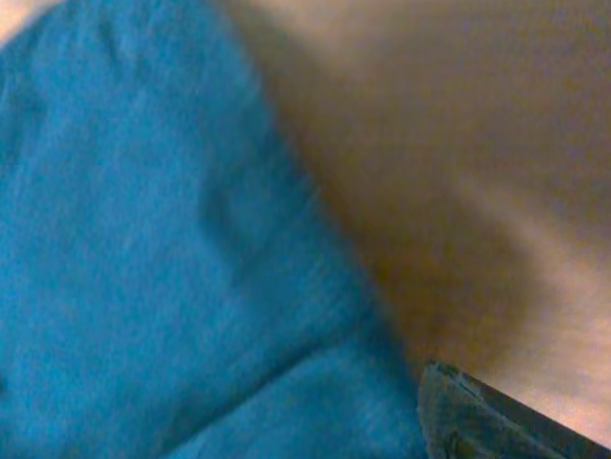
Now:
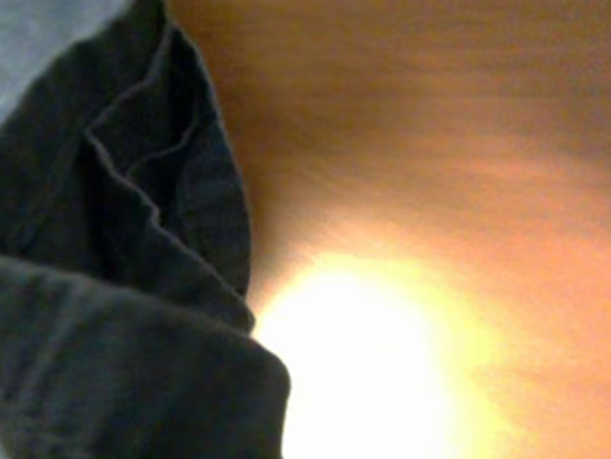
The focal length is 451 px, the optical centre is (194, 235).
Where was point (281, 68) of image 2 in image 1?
[412, 309]
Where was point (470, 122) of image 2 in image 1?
[569, 385]
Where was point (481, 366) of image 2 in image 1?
out of view
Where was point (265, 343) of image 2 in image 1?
out of view
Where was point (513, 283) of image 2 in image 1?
out of view
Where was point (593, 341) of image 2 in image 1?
out of view
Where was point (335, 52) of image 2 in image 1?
[458, 307]
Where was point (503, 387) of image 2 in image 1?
out of view
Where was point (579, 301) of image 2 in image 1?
out of view
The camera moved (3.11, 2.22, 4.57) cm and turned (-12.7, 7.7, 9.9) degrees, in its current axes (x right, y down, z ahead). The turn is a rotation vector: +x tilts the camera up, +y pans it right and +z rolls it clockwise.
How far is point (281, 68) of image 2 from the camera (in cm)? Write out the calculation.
Match in image 1: (412, 309)
Lens distortion: small
Without the rotation = (412, 309) rotated by (12.7, -7.7, -9.9) degrees = (341, 176)
Shift in y = 176 - 68 = 108 px
Pixels from centre = 176 - 235 = -59 px
Depth = (focal length · move down - pixels from centre · move ahead) / shift = (451 · 2.22 - (-59) · 4.57) / 108 = (1001.22 - (-269.63)) / 108 = 1270.85 / 108 = 11.8 cm
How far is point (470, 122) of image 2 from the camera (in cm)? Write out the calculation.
Match in image 1: (569, 385)
Lens distortion: small
Without the rotation = (569, 385) rotated by (12.7, -7.7, -9.9) degrees = (476, 219)
Shift in y = 219 - 122 = 97 px
Pixels from centre = 219 - 235 = -16 px
Depth = (focal length · move down - pixels from centre · move ahead) / shift = (451 · 2.22 - (-16) · 4.57) / 97 = (1001.22 - (-73.12)) / 97 = 1074.34 / 97 = 11.1 cm
